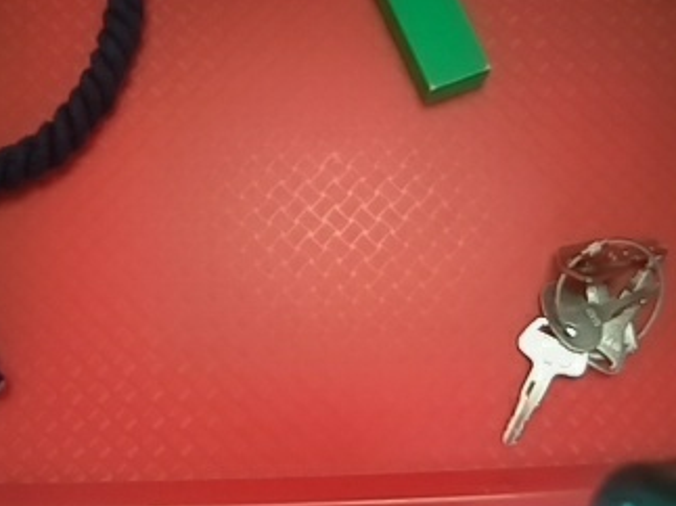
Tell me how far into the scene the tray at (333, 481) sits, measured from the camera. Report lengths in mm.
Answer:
265 millimeters or so.
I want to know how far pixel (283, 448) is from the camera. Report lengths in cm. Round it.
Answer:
Close to 27 centimeters.
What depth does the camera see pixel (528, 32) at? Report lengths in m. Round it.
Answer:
The camera is 0.30 meters from pixel (528, 32).
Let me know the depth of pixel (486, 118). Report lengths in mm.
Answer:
The camera is 297 millimeters from pixel (486, 118).
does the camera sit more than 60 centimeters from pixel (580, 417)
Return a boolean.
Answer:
false
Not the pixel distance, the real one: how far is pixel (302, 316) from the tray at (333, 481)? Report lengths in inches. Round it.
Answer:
~3 inches
